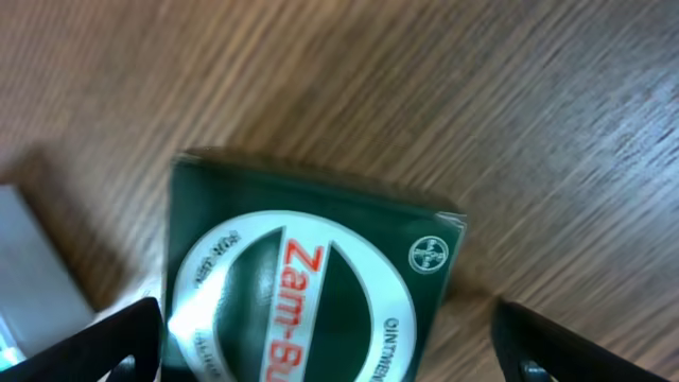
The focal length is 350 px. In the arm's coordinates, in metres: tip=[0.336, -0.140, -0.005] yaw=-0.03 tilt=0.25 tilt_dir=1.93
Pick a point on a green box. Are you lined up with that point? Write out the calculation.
Green box: at (307, 281)
Going straight down, the gripper lands at: (335, 316)
Error right in the image ~ -0.004 m
Error up in the image ~ 0.020 m
Image right, in the arm's axes = (cos(yaw), sin(yaw)) = (cos(-0.03), sin(-0.03)) = (1.000, -0.030)
Image up, in the arm's axes = (-sin(yaw), cos(yaw)) = (0.030, 1.000)
Move = error right * image right + error up * image up = -0.004 * (1.000, -0.030) + 0.020 * (0.030, 1.000) = (-0.003, 0.020) m
New position = tip + move = (0.336, -0.140) + (-0.003, 0.020) = (0.333, -0.120) m
Distance to move = sqrt((-0.003)**2 + 0.020**2) = 0.02022 m
Lined up (within 0.02 m)? 0.02022 >= 0.02, so no
